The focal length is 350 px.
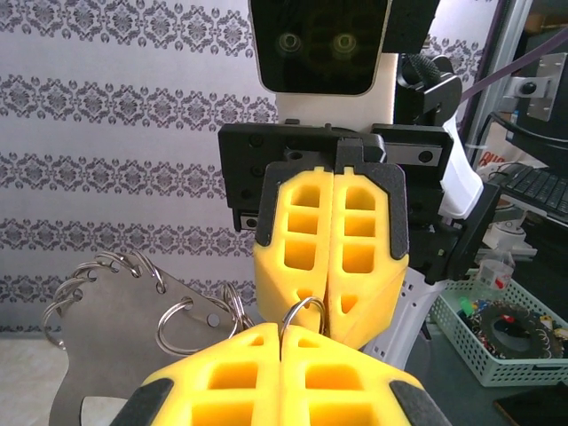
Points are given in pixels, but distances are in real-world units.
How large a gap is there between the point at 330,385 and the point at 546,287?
155.2cm

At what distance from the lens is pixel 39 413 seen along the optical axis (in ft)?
1.882

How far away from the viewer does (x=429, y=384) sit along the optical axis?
0.707 meters

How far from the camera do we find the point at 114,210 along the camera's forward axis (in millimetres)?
699

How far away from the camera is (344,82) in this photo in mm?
128

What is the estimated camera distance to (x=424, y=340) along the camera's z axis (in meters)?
0.826

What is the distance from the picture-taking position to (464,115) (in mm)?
697

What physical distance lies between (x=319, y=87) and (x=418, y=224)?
8.6 cm

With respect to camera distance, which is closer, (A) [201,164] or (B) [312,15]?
(B) [312,15]

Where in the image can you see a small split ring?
[304,310]

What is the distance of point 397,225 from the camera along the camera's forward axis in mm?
118

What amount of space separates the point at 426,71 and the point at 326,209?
0.170 metres

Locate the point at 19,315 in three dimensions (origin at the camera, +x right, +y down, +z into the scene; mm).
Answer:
(-577, 222, 771)

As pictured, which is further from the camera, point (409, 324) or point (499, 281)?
point (499, 281)

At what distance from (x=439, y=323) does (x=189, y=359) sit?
3.020ft

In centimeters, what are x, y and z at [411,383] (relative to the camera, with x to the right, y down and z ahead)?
(2.4, 3.1, 6.3)

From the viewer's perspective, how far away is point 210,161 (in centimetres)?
67.7

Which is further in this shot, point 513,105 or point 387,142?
point 513,105
